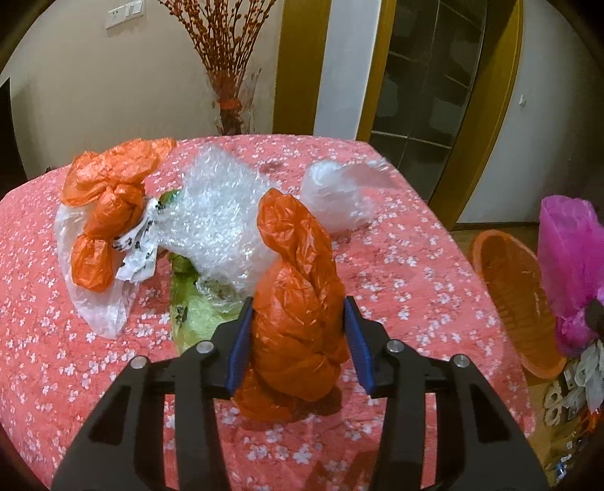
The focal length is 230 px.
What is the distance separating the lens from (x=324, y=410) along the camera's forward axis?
0.117 meters

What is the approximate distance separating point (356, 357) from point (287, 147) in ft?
1.212

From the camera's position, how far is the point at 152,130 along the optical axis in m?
0.690

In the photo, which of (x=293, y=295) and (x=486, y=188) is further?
(x=486, y=188)

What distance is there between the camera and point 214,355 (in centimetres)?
7.2

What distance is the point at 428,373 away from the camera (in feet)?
0.211

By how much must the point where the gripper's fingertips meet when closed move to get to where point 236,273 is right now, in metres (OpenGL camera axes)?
(-0.041, 0.018, -0.014)

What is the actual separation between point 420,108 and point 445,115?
0.753 feet

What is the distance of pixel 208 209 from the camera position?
0.148 m

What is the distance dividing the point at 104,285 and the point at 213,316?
98 millimetres

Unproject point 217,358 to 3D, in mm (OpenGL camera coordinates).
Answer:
(-30, -40, -72)

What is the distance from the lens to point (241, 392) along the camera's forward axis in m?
0.092

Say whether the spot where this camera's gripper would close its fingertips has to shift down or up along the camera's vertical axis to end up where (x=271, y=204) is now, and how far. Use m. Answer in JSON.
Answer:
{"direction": "up", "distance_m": 0.058}

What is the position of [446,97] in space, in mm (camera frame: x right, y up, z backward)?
(929, 956, -1029)

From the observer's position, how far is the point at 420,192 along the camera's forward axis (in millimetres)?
1598

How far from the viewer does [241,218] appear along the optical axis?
6.15 inches

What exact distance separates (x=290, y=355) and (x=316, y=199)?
130mm

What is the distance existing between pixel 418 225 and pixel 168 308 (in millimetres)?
281

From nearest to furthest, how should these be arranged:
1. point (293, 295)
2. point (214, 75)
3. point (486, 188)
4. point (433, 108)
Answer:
point (293, 295)
point (214, 75)
point (433, 108)
point (486, 188)

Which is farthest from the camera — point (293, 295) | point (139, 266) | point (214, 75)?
point (214, 75)

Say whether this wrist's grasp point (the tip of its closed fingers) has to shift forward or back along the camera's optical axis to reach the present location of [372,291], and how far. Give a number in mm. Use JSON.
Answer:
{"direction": "forward", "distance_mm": 57}

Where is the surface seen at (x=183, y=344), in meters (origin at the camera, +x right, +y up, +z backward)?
(-0.076, -0.063, -0.128)

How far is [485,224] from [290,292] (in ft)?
7.459

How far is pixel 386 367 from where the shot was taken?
69mm

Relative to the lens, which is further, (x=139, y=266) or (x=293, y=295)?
(x=139, y=266)

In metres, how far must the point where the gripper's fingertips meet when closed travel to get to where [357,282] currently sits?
0.079

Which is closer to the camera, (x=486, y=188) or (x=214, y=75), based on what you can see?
(x=214, y=75)
